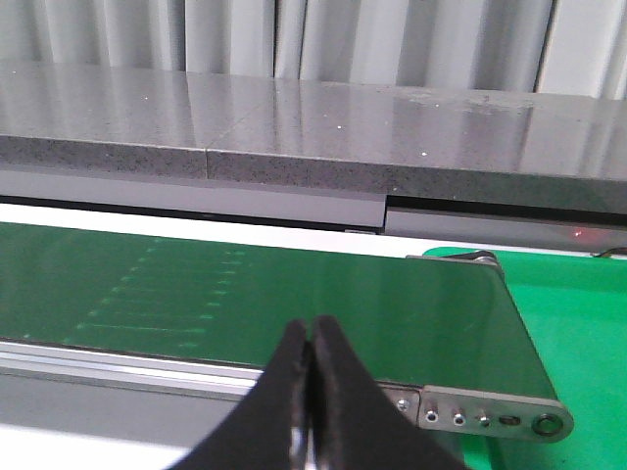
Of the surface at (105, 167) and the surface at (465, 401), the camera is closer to the surface at (465, 401).
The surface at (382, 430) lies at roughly 6.6 cm from the camera.
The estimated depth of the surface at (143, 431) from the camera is 31.7 cm.
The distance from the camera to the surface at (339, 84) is 111.4 cm.
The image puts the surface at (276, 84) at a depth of 106.3 cm.
